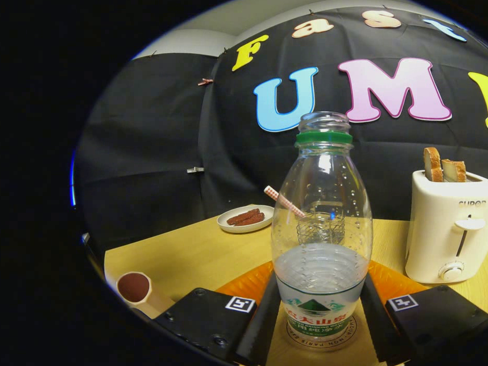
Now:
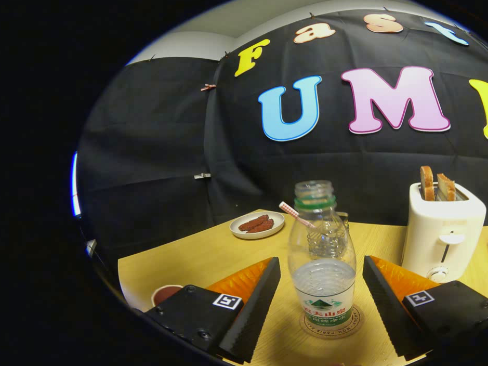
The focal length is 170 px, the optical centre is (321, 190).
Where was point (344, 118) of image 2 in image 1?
[341, 107]
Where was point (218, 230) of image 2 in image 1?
[206, 224]
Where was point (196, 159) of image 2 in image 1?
[190, 152]
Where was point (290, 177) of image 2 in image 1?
[284, 169]
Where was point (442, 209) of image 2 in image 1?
[454, 190]
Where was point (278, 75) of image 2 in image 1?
[275, 68]
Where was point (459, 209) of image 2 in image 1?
[474, 191]
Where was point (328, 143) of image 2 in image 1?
hidden
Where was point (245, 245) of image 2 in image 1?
[232, 238]
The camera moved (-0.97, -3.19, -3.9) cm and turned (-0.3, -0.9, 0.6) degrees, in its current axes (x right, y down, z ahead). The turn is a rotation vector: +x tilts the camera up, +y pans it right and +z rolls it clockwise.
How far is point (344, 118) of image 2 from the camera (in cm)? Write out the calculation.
In image 1: (341, 107)
Lens distortion: too large to triangulate
Depth ≈ 52.4 cm
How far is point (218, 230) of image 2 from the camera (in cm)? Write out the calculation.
In image 1: (206, 224)
Lens distortion: too large to triangulate
Depth ≈ 54.5 cm
